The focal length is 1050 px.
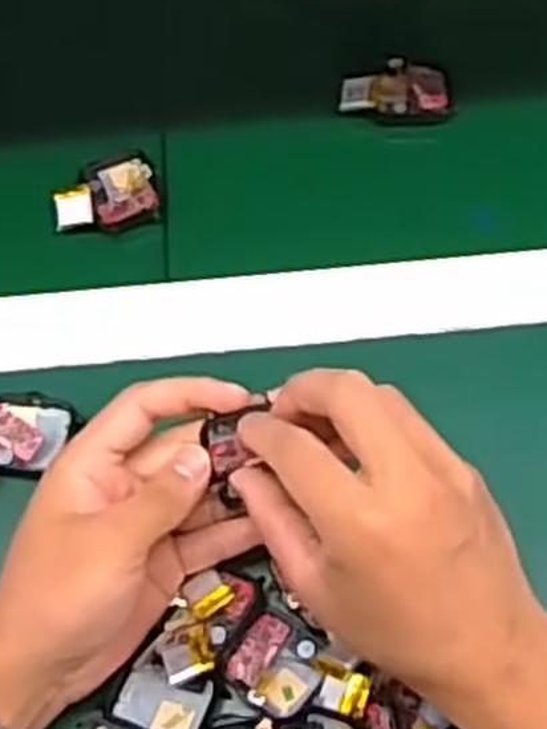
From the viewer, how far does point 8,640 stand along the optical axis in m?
0.39

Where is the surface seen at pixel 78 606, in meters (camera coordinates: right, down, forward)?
(-0.072, 0.089, 0.387)

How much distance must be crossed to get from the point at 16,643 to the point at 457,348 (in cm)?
24.5

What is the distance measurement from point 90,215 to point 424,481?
0.26 meters

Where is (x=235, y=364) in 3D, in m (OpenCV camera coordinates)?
(-0.018, 0.000, 0.508)

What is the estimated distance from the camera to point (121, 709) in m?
0.43

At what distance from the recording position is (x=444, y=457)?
1.214 feet

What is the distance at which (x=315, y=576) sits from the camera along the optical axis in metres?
0.38

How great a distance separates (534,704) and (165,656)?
6.01 inches

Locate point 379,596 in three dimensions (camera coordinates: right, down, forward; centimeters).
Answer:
(3.6, 8.0, 35.6)

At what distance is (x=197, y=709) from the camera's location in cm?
43.0

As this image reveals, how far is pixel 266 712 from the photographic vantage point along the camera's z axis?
422 millimetres

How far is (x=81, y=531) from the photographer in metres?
0.39

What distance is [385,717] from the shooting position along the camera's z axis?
40.4 centimetres

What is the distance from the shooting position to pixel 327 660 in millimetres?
419

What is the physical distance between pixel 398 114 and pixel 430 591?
0.30 meters
